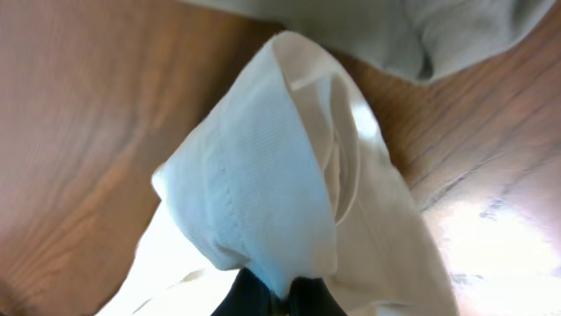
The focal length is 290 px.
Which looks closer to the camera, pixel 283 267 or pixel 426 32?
pixel 283 267

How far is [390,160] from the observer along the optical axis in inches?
6.26

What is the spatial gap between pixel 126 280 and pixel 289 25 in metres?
0.325

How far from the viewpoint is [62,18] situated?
225mm

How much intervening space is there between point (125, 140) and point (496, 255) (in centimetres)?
27.4

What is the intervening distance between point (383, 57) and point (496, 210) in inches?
3.81

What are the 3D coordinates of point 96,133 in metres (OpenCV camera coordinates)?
(-0.167, -0.022, 0.256)

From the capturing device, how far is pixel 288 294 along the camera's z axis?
0.062 m

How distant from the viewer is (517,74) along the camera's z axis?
0.405 ft

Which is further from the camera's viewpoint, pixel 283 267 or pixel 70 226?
pixel 70 226

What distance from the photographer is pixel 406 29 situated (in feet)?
0.425

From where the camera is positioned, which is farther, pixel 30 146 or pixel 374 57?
pixel 30 146

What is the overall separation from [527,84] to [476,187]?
52mm

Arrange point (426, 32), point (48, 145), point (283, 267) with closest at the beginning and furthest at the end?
point (283, 267) < point (426, 32) < point (48, 145)

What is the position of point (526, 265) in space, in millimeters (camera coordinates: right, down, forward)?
(127, 56, 148)

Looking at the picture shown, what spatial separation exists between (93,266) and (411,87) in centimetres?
39.9

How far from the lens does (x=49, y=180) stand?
319mm

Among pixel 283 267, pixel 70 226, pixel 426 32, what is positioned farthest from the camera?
pixel 70 226

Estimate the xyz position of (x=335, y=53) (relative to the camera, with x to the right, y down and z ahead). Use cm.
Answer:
(2.9, -5.6, 15.2)

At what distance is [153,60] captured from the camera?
0.202m

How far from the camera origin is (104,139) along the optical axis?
0.835 ft

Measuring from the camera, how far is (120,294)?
34.1cm

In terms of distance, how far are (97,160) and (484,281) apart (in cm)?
31.7
